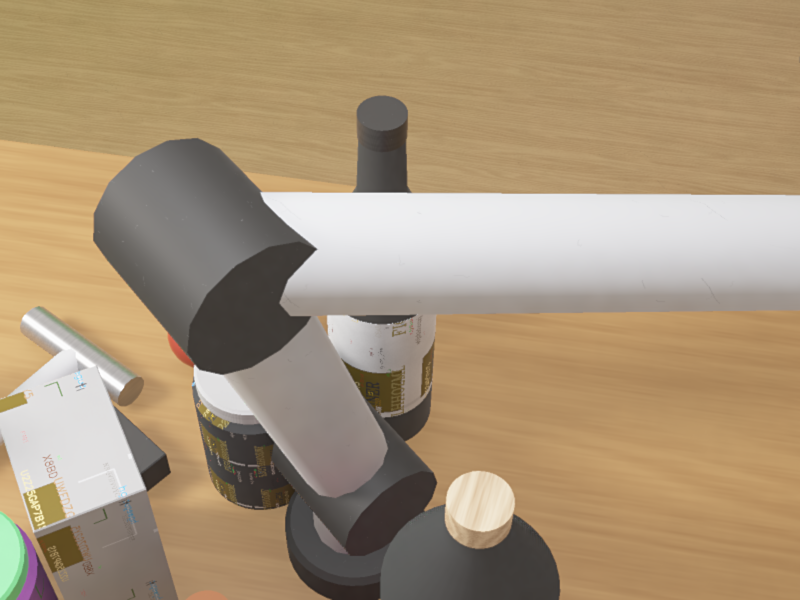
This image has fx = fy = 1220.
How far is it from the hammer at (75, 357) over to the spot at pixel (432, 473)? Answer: It's about 322 mm.
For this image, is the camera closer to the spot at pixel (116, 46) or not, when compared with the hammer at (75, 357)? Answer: no
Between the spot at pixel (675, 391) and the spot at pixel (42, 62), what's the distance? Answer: They're about 1905 mm apart.
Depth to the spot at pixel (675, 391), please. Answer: That's 951 mm.
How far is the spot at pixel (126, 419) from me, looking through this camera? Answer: The spot at pixel (126, 419) sits about 896 mm away.
